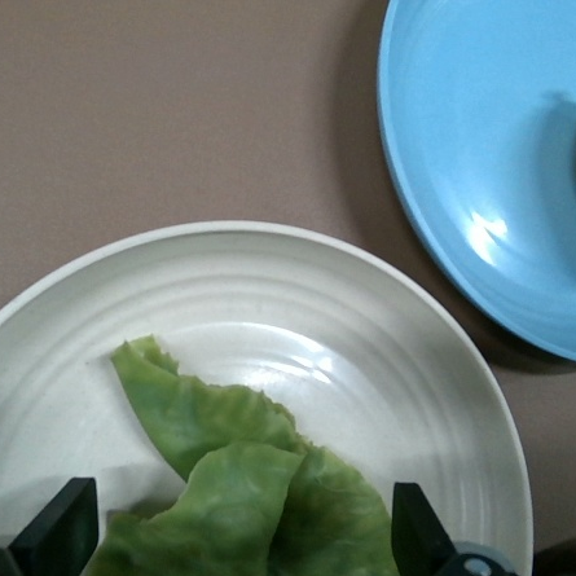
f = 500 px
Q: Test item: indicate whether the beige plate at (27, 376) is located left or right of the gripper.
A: left
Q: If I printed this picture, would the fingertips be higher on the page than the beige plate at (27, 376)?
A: no
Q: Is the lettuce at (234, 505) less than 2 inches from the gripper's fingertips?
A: yes
